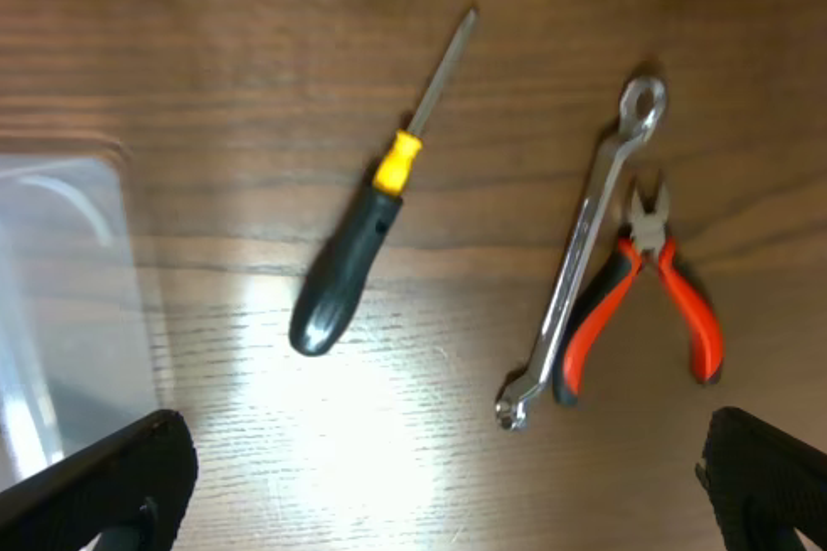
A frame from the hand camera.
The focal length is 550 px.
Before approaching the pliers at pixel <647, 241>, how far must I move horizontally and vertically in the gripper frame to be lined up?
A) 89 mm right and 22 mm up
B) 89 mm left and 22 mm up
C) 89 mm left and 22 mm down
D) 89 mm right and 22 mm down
D
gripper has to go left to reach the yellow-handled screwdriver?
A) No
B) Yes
B
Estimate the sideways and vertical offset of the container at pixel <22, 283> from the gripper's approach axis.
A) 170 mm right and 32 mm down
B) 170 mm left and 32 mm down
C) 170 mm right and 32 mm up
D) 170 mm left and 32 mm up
B
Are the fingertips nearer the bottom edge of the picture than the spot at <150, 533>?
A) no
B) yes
A
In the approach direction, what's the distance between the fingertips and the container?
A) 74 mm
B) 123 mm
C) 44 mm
B
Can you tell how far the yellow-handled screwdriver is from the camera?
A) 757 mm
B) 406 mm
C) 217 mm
C
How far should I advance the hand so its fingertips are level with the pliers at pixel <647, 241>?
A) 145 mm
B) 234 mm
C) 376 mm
A
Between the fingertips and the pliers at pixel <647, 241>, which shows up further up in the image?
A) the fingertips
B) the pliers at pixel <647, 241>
B
